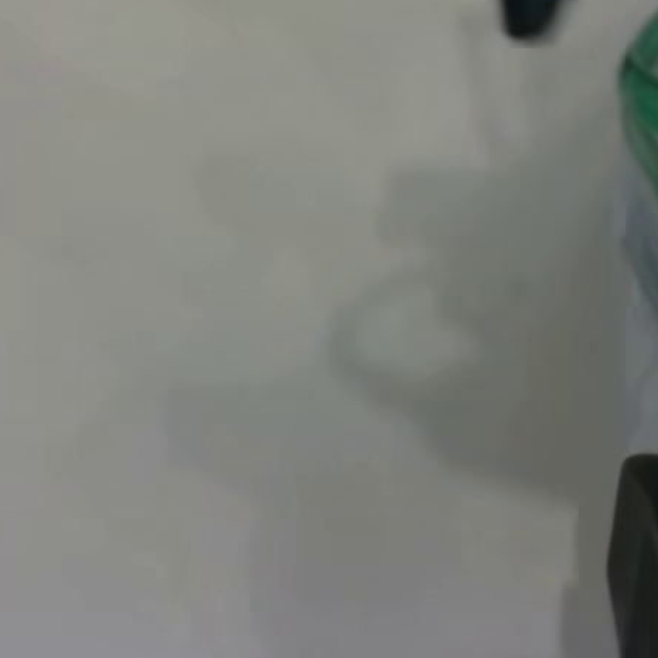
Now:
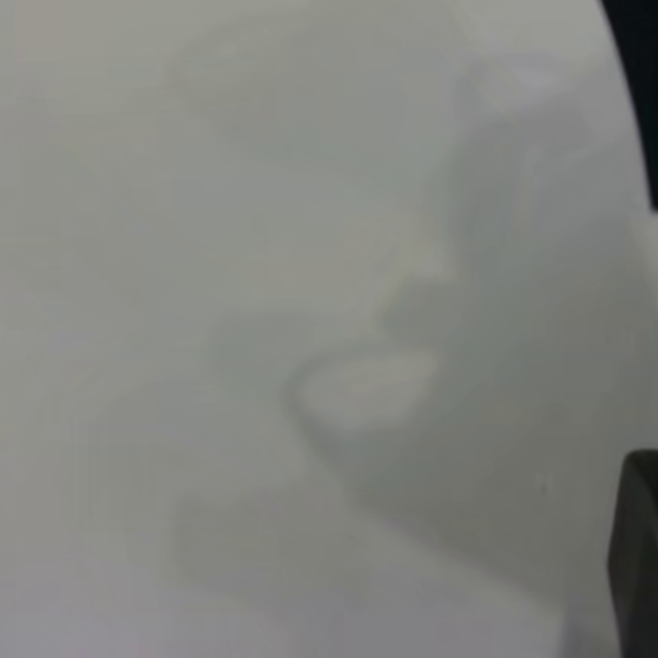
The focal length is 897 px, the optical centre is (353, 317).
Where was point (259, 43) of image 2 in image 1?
out of view
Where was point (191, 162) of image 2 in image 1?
[96, 11]
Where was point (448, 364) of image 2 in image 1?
[397, 198]
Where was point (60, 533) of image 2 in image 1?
[18, 427]
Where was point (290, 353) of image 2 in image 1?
[229, 209]
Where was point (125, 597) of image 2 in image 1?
[92, 481]
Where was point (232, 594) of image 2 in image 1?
[200, 464]
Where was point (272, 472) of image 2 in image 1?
[226, 336]
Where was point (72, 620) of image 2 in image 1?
[43, 511]
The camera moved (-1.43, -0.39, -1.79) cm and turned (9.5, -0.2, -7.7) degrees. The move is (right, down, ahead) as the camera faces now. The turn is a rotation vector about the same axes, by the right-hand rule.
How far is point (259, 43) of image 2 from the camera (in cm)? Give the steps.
In image 1: out of view, so can't triangulate
Depth by eye ≈ 37.8 cm
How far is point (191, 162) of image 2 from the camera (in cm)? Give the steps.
In image 1: (96, 11)
Lens distortion: small
With the camera's turn undone = (96, 11) rotated by (-9.5, 0.2, 7.7) degrees = (142, 140)
Parallax in x = 142 − 191 = -49 px
Pixels from centre = 142 − 353 = -211 px
Depth = (focal length × move right − pixels from centre × move ahead) ÷ parallax = (897 × (-1.43) − (-211) × (-1.79)) ÷ (-49) = (-1282.71 − 377.69) ÷ (-49) = -1660.4 ÷ (-49) = 33.9 cm
